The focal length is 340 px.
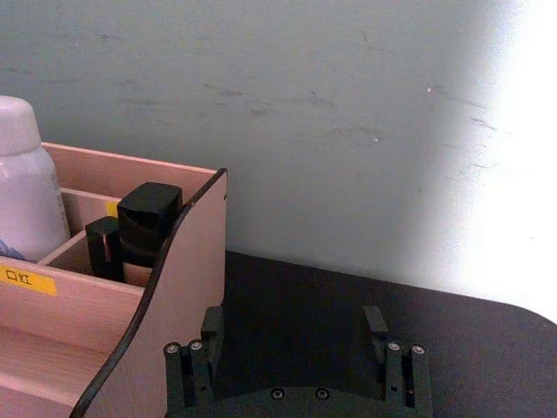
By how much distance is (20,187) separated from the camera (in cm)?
20.1

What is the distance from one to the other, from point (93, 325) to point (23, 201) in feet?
0.283

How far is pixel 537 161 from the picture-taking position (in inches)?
12.52

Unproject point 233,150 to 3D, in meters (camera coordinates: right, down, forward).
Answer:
(-0.046, -0.064, 0.369)

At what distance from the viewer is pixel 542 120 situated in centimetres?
30.2

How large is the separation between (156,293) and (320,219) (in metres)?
0.233

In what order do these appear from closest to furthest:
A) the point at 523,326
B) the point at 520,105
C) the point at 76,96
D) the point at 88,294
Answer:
1. the point at 88,294
2. the point at 520,105
3. the point at 523,326
4. the point at 76,96

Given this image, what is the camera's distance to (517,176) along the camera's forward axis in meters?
0.327

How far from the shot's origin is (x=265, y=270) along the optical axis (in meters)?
0.385

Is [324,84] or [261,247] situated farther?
[261,247]

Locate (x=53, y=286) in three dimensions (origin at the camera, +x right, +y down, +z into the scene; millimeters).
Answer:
(-133, 46, 203)

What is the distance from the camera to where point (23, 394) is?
15.3 cm

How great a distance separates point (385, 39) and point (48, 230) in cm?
30.2

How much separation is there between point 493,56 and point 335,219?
0.208 metres

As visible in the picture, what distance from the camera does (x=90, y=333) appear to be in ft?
0.707

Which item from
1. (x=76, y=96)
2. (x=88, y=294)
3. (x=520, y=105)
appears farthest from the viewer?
(x=76, y=96)

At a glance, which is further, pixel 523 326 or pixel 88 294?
pixel 523 326

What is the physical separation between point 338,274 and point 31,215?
0.968 ft

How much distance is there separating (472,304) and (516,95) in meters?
0.213

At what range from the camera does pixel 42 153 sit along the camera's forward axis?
212 millimetres

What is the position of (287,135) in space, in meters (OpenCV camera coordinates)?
(0.012, -0.076, 0.351)

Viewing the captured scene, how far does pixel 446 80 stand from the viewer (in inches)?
11.89

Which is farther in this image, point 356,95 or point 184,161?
point 184,161
